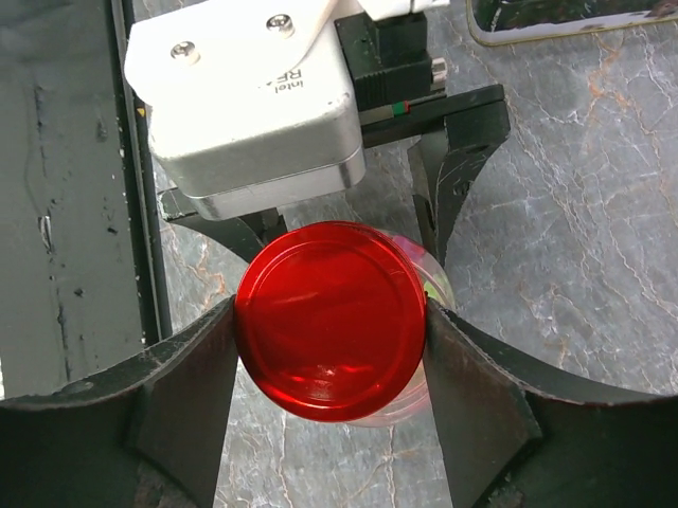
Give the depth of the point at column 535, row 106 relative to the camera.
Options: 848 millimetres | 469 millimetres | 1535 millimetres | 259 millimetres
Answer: 259 millimetres
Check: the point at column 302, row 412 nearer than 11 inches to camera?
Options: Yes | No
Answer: Yes
